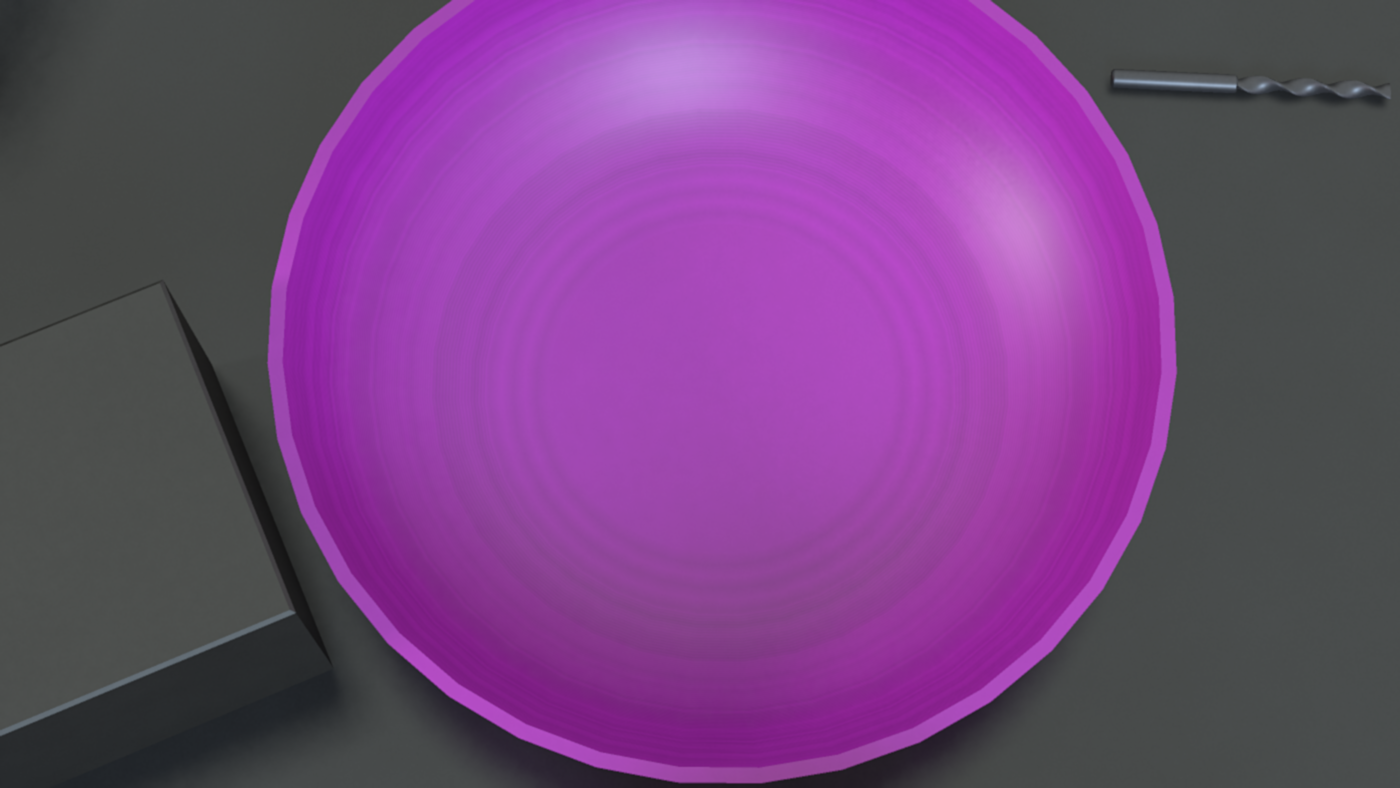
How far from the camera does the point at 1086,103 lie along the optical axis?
0.577m

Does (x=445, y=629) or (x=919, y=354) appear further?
(x=919, y=354)

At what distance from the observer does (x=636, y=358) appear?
60.4cm

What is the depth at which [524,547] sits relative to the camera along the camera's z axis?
0.589m

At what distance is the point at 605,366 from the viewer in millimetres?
604

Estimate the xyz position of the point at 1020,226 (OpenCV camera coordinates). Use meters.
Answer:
(0.069, -0.036, 0.598)

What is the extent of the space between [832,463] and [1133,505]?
7.4cm

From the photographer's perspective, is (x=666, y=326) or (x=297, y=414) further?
(x=666, y=326)

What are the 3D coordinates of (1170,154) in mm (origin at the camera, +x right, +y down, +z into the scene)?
(106, -54, 622)

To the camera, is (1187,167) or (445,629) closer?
(445,629)

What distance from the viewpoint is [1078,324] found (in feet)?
1.927

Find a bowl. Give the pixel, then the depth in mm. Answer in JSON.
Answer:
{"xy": [722, 369], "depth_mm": 604}

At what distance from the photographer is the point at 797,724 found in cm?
56.1

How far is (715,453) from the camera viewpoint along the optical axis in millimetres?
598

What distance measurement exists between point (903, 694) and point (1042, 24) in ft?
0.543

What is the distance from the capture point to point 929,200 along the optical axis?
608 millimetres

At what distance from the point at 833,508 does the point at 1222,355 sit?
94 mm
